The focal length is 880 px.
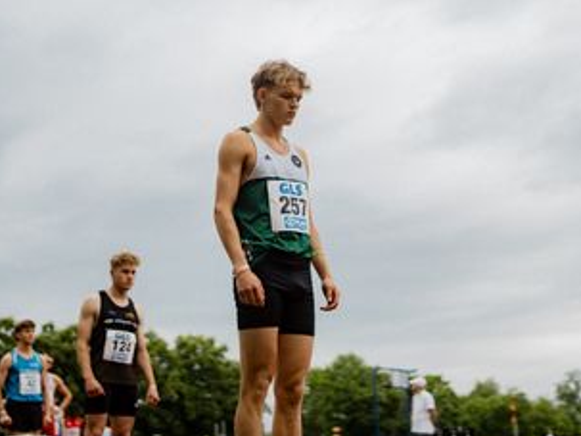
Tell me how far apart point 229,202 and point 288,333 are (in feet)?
2.70

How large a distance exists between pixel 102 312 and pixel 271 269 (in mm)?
3670

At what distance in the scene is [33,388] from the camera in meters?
9.26

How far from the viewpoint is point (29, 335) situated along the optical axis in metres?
9.48

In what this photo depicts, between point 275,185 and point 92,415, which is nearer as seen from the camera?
point 275,185

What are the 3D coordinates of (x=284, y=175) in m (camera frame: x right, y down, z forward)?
(-0.03, -0.25, 5.25)

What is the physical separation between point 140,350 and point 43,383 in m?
1.62

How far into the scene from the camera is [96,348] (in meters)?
8.16

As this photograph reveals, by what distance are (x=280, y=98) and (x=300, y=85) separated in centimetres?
15

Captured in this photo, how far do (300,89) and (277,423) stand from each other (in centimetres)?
199

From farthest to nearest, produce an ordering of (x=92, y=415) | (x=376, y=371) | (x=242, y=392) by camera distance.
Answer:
(x=376, y=371) → (x=92, y=415) → (x=242, y=392)

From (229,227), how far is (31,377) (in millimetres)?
5114

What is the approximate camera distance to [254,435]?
502cm

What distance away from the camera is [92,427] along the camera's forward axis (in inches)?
326

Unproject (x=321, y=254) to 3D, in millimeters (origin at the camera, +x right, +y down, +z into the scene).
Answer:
(204, 239, 5779)

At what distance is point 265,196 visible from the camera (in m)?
5.12

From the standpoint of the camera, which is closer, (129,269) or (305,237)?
(305,237)

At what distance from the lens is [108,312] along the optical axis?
8.27 metres

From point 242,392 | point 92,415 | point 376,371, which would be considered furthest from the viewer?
point 376,371

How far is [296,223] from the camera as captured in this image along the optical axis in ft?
16.9

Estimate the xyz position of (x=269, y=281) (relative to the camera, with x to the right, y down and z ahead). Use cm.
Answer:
(-12, 35, 494)

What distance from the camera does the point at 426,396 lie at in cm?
1689
